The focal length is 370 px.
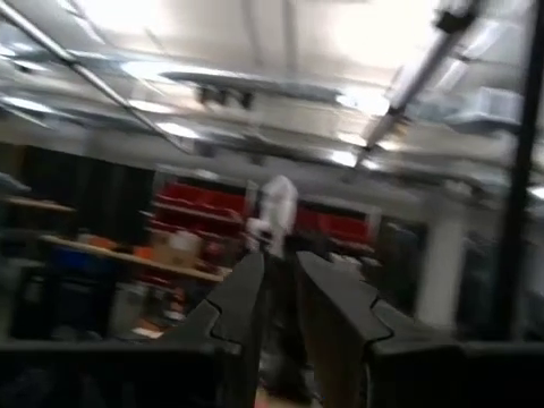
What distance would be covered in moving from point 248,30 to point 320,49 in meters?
0.594

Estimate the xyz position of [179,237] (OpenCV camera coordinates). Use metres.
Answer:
(-0.740, 0.267, 2.895)

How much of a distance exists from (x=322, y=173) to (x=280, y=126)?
934 millimetres

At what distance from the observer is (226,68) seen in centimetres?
348.8

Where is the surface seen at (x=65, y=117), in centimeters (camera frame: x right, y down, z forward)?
(-287.2, -120.4, 492.7)

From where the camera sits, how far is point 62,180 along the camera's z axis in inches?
184.95

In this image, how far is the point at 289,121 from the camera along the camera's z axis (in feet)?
14.117

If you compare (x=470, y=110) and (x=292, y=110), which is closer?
(x=470, y=110)

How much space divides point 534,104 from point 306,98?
302.0cm

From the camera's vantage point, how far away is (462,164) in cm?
439.5

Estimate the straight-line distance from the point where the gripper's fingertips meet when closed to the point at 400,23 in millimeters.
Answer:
2921

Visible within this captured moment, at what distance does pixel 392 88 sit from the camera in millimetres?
3154

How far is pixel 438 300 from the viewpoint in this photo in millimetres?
4670

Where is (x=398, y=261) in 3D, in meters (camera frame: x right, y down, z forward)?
(1.603, 0.731, 4.748)

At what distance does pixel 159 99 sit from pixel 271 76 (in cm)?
156.7

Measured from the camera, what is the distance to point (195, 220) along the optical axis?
151.40 inches

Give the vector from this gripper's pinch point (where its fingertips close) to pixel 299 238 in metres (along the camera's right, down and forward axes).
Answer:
(0.043, 0.041, 0.536)

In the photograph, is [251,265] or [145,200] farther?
[145,200]

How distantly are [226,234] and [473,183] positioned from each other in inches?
129.84

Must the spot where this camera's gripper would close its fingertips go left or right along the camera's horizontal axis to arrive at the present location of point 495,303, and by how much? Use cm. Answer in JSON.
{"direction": "right", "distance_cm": 40.6}

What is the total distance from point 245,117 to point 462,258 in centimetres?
326.4

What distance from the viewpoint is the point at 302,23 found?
275.7 cm

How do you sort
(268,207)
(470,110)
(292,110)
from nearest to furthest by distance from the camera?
1. (268,207)
2. (470,110)
3. (292,110)

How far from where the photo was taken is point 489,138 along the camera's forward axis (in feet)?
12.799

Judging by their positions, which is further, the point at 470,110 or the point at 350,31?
the point at 470,110

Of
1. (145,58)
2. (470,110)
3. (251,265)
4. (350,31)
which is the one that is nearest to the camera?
(251,265)

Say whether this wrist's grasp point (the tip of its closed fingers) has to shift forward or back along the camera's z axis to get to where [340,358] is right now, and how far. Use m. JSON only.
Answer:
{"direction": "back", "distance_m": 0.037}
